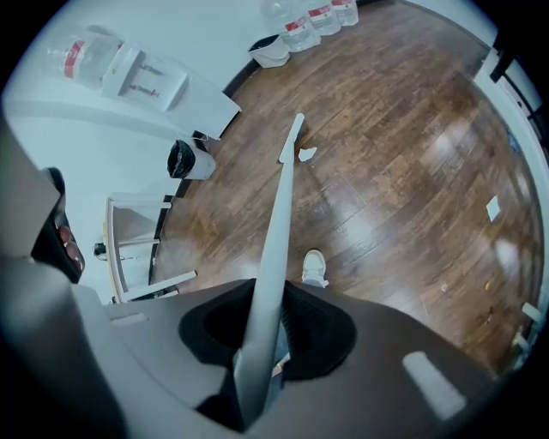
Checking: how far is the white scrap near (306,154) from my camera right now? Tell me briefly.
Somewhere near 575 mm.
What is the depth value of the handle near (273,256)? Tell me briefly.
Close to 105 mm.
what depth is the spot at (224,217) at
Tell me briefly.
Somewhere near 867 mm.
